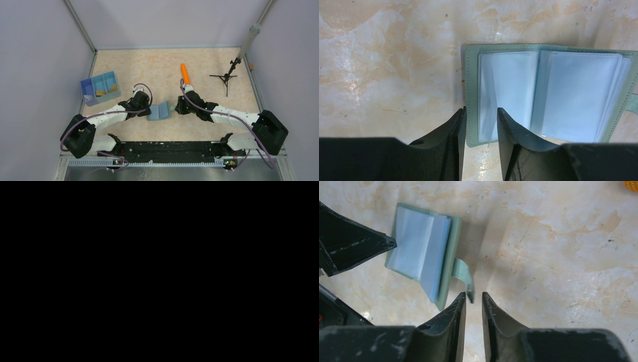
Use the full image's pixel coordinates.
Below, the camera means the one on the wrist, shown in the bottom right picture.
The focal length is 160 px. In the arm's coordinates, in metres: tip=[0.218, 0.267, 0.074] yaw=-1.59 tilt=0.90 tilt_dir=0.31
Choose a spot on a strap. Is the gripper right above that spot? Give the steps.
Strap: at (463, 271)
Going straight down, the gripper lands at: (493, 287)
Error right in the picture: about -0.021 m
Error up in the picture: about 0.021 m
Picture right, in the arm's axes = (cos(yaw), sin(yaw)) = (cos(-1.59), sin(-1.59)) = (-0.019, -1.000)
Picture up, in the arm's axes = (-sin(yaw), cos(yaw)) = (1.000, -0.019)
Move = error right * picture right + error up * picture up = -0.021 * (-0.019, -1.000) + 0.021 * (1.000, -0.019) = (0.021, 0.021) m
Target = tip + move = (0.218, 0.267) + (0.021, 0.021) = (0.239, 0.288) m
Length of the move = sqrt(0.021^2 + 0.021^2) = 0.030 m
Lined up (within 0.02 m)? 0.030 >= 0.02, so no
